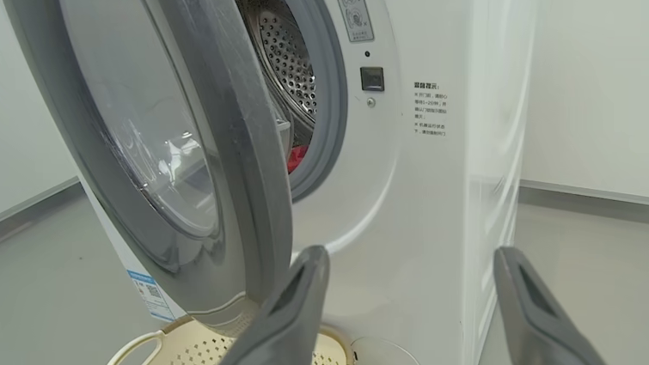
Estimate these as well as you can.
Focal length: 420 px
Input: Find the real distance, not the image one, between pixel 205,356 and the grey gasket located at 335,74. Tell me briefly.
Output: The distance is about 0.440 m.
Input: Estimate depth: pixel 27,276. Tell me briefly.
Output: It's 1.081 m away.
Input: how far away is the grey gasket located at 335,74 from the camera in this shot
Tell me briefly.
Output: It's about 0.419 m away.
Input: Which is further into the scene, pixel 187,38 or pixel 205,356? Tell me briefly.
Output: Looks like pixel 205,356.
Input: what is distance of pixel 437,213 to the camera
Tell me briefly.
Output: Somewhere near 0.409 m.
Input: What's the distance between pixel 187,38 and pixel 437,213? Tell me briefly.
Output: Roughly 0.265 m in a straight line.
